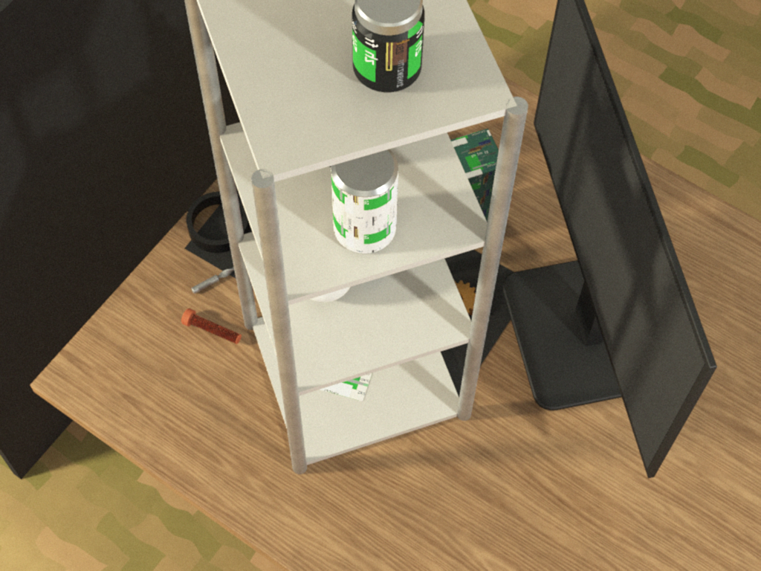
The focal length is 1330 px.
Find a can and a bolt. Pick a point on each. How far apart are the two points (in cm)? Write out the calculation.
Can: at (366, 201), depth ≈ 129.7 cm
Bolt: at (209, 326), depth ≈ 187.7 cm
Offset across the image ≈ 26.7 cm
Depth offset = 187.7 − 129.7 = 58.0 cm
Total distance = √(offset across the image² + depth offset²) = √(26.7² + 58.0²) = 63.9 cm
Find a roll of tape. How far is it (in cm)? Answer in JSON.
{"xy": [198, 208], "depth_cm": 197.5}
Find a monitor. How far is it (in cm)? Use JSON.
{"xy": [610, 261], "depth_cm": 163.8}
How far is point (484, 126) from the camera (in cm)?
206.4
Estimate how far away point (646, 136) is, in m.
3.006
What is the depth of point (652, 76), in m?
3.084
